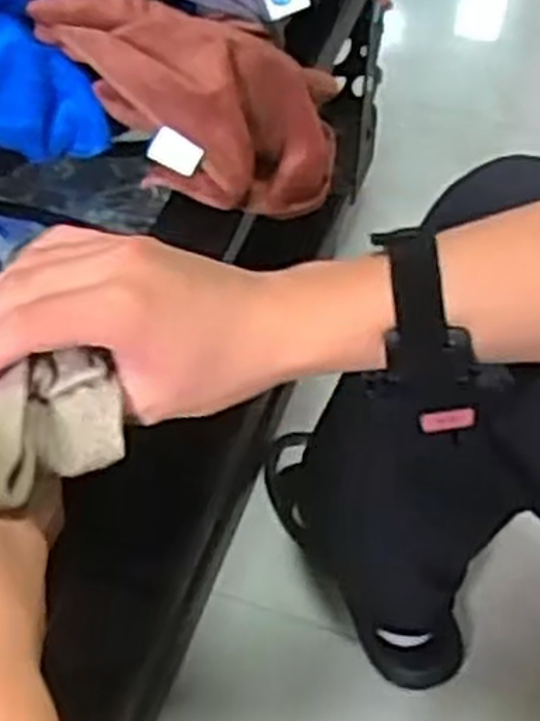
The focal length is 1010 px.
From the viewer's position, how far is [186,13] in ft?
2.32

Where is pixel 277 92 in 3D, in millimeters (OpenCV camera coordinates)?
(5, -186, 692)

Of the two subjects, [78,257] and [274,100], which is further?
[274,100]

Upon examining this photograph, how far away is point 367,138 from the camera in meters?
1.21

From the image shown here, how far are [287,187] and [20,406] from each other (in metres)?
0.36

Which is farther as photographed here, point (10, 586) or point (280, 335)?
point (280, 335)

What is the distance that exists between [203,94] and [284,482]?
487 mm

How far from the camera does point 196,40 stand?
0.67 m

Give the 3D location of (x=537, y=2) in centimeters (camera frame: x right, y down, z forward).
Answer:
(49.9, -66.9, 187.0)

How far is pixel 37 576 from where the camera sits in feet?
1.26

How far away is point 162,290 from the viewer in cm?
41.1

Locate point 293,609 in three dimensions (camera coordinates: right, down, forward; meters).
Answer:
(0.022, 0.240, 0.994)

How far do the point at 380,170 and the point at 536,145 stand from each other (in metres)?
0.28

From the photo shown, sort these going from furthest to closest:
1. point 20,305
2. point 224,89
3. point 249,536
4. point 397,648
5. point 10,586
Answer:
point 249,536, point 397,648, point 224,89, point 20,305, point 10,586

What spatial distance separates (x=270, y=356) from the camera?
0.43 meters

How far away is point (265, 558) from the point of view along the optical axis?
1.02 metres

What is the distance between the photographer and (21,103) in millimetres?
678

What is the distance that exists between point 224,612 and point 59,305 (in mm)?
645

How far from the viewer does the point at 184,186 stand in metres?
0.67

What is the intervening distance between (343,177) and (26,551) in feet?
2.80

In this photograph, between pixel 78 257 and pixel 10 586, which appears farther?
pixel 78 257

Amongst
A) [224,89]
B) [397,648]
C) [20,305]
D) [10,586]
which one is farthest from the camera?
[397,648]

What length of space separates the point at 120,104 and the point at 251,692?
1.792 ft
